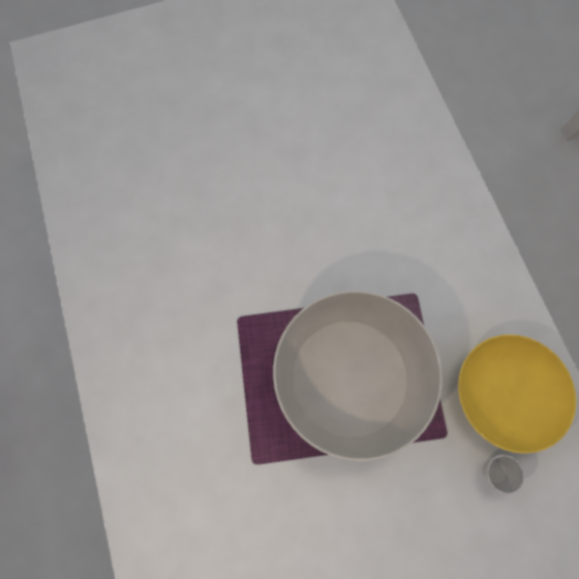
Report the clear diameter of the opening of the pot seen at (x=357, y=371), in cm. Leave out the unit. 25.1
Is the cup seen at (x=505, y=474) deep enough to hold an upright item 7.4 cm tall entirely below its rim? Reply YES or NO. NO
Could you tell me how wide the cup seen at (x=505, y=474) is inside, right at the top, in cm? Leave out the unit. 5.4
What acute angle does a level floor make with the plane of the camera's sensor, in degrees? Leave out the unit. 16
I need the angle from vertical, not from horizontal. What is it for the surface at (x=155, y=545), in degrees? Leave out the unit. 90
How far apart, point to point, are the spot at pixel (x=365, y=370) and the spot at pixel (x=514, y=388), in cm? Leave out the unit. 25.7
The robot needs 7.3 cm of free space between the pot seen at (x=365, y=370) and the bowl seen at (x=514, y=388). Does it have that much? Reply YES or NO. NO
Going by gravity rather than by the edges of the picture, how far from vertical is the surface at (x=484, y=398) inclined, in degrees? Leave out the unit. 88
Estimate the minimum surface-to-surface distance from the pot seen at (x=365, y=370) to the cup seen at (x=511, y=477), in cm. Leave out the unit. 12.4
